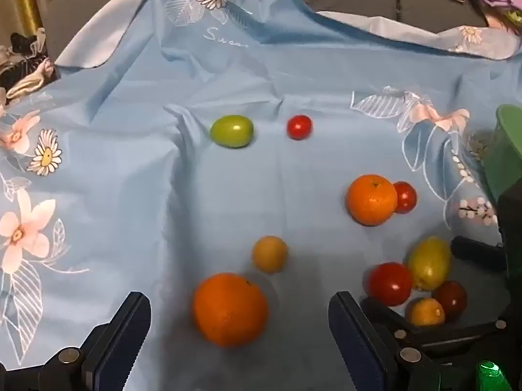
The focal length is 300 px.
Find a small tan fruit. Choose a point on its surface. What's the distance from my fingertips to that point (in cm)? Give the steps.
Where the fingertips would meet: pixel (241, 294), depth ≈ 13.1 cm
Small tan fruit: pixel (270, 254), depth ≈ 19.8 cm
Ahead = object depth − fingertip depth = 19.8 − 13.1 = 6.7 cm
Right of the fingertips ≈ 1.9 cm
Down from the fingertips ≈ -0.9 cm
Distance = √(ahead² + right² + down²) = √(6.7² + 1.9² + (-0.9)²) = 7.0 cm
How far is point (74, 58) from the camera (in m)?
0.465
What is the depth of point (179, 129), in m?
0.267
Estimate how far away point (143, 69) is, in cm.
41.4
